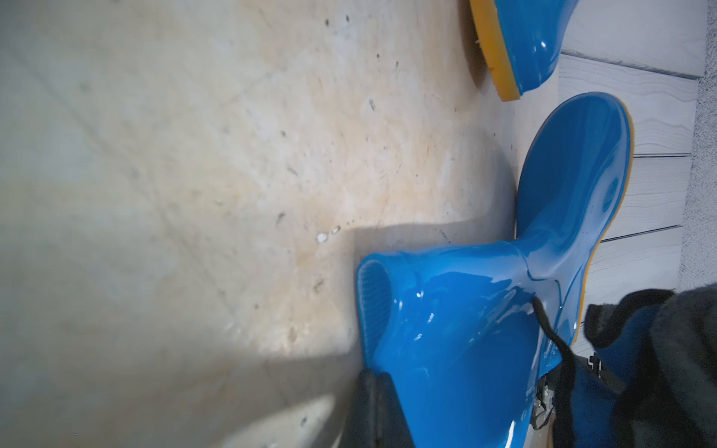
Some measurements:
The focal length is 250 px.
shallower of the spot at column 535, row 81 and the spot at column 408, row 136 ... the spot at column 408, row 136
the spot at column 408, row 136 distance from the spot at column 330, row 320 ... 7.9 cm
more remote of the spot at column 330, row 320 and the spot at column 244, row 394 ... the spot at column 330, row 320
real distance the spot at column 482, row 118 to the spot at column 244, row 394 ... 20.4 cm
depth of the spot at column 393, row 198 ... 10.4 cm
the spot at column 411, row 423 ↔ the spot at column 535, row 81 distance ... 18.0 cm
